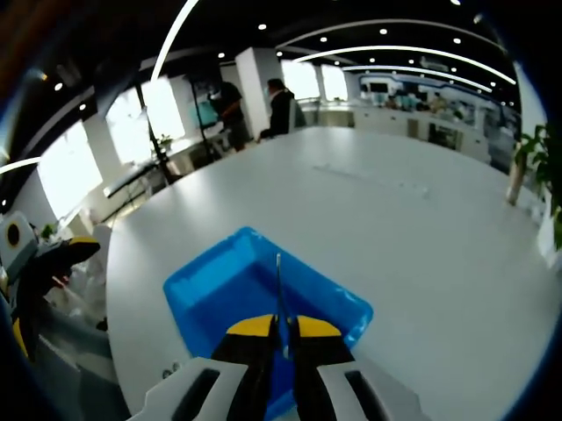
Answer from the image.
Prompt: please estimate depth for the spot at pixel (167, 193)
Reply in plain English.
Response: In camera coordinates, the spot at pixel (167, 193) has a depth of 56.7 centimetres.

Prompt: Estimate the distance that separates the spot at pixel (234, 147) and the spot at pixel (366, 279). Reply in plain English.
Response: A string stretched from the spot at pixel (234, 147) to the spot at pixel (366, 279) would measure 258.7 centimetres.

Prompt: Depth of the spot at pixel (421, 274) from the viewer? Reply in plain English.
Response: From the look of it, the spot at pixel (421, 274) is 17.8 centimetres from the camera.

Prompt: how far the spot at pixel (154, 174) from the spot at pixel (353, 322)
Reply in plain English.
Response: The 3D distance between the spot at pixel (154, 174) and the spot at pixel (353, 322) comes to 235.4 centimetres.

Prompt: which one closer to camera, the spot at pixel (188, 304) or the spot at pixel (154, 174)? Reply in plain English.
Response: Checking the spot at pixel (188, 304) against the spot at pixel (154, 174), the one with less depth is the spot at pixel (188, 304).

